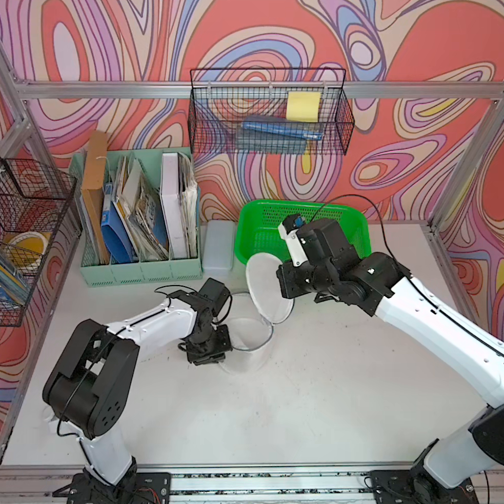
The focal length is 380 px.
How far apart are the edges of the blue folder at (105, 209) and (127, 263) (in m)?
0.160
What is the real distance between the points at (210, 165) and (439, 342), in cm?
81.2
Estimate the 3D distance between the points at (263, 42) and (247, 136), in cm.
23.3
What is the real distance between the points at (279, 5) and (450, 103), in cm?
50.9
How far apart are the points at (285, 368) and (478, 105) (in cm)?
82.4
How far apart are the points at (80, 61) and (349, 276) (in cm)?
79.6
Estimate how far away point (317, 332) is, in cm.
98.1
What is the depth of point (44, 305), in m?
1.071
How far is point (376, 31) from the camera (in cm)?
84.3
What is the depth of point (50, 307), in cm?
108.3
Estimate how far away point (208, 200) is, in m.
1.196
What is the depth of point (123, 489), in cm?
64.8
